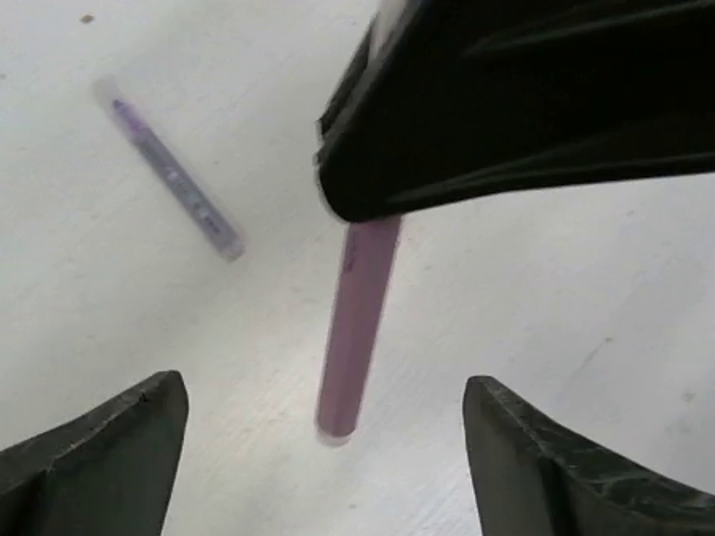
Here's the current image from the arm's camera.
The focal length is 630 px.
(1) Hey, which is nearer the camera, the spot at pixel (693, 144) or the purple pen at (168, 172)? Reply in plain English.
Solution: From the camera's viewpoint, the closer of the spot at pixel (693, 144) and the purple pen at (168, 172) is the spot at pixel (693, 144).
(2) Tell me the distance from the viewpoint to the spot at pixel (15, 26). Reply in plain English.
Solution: Looking through the camera, the spot at pixel (15, 26) is about 34.9 centimetres away.
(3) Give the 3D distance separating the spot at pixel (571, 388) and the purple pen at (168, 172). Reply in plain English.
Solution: A string stretched from the spot at pixel (571, 388) to the purple pen at (168, 172) would measure 22.9 centimetres.
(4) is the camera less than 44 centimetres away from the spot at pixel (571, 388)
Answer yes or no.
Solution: yes
